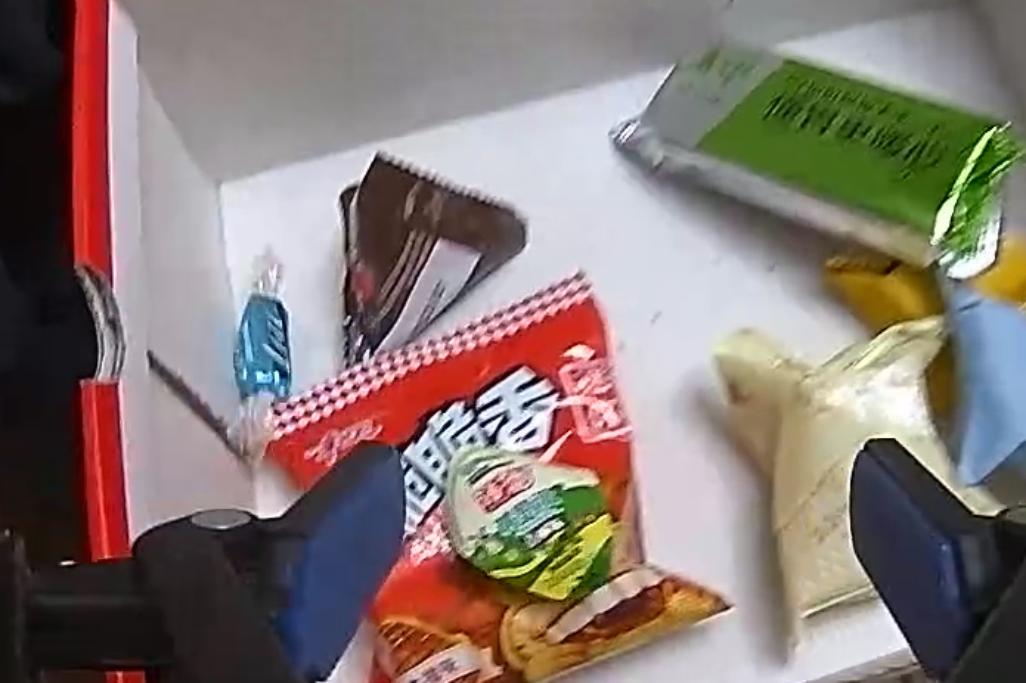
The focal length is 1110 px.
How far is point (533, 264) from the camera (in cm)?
33.3
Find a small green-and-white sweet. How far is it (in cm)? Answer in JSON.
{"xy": [530, 517], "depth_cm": 24.8}
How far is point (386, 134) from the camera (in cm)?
35.3
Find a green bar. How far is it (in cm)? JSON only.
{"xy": [818, 148], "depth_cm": 31.3}
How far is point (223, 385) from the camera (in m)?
0.293
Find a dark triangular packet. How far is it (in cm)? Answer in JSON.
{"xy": [419, 251], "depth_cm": 30.1}
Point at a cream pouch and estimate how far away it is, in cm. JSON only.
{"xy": [818, 443], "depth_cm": 25.9}
